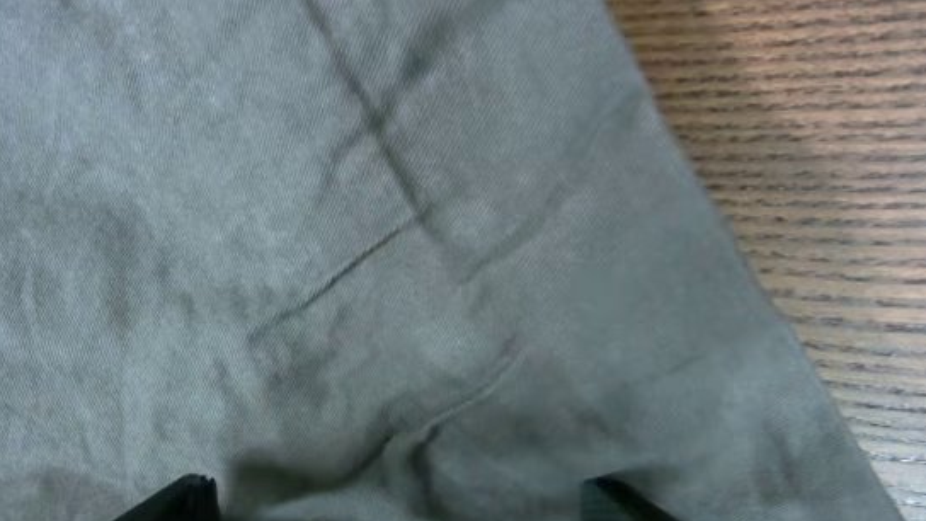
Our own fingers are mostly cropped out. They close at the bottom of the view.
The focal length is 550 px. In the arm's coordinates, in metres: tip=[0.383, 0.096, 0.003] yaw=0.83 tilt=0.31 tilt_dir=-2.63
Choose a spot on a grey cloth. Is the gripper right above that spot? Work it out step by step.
Grey cloth: at (302, 252)
Going straight down, the gripper lands at: (415, 470)
Offset right in the picture ~ -0.023 m
Offset up in the picture ~ 0.040 m
Picture right, in the arm's axes = (cos(yaw), sin(yaw)) = (cos(0.83), sin(0.83)) = (0.675, 0.738)
Picture up, in the arm's axes = (-sin(yaw), cos(yaw)) = (-0.738, 0.675)
Move = offset right * picture right + offset up * picture up = -0.023 * (0.675, 0.738) + 0.040 * (-0.738, 0.675) = (-0.045, 0.010) m
Target = tip + move = (0.383, 0.096) + (-0.045, 0.010) = (0.338, 0.106) m
Distance to move = sqrt((-0.045)**2 + 0.010**2) = 0.046 m
Lined up (within 0.02 m)? 0.046 >= 0.02, so no
